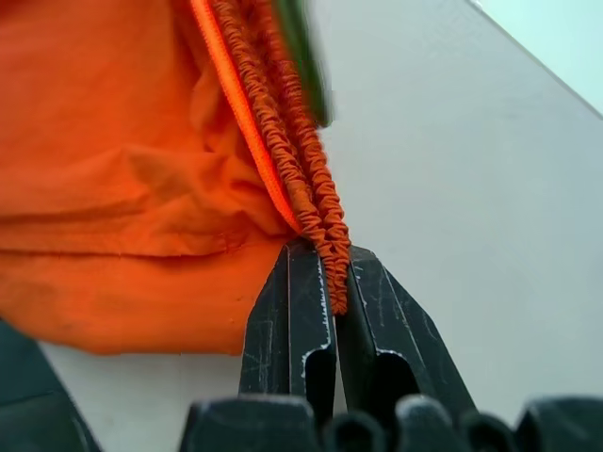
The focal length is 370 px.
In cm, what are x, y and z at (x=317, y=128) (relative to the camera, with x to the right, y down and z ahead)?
(0.5, -2.4, 9.1)

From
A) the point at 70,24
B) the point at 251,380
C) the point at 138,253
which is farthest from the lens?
the point at 70,24

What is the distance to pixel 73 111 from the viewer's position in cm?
15.7

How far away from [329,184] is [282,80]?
30 mm

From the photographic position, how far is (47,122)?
15.5cm

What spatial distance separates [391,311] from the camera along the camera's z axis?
0.07m

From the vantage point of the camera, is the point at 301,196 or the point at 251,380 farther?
the point at 301,196

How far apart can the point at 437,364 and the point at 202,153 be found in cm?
9.8

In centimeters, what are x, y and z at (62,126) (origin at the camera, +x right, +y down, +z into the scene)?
(-9.8, -4.1, 15.4)

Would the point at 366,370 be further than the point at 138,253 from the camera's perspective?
No

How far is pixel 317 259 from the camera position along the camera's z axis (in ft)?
0.24

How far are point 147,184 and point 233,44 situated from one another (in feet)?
0.20

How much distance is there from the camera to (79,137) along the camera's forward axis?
151mm

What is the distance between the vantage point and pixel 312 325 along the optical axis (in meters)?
0.06

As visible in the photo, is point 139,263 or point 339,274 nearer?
point 339,274

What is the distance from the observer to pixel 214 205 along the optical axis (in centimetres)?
11.6

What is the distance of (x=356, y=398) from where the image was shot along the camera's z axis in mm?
65

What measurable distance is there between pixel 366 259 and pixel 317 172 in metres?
0.02

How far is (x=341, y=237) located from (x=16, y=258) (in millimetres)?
128

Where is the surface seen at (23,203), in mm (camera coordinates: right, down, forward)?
(-102, -8, 137)

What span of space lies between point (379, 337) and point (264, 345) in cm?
1.9

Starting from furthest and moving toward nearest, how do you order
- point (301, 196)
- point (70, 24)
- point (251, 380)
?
point (70, 24), point (301, 196), point (251, 380)

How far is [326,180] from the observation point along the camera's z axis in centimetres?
8.4
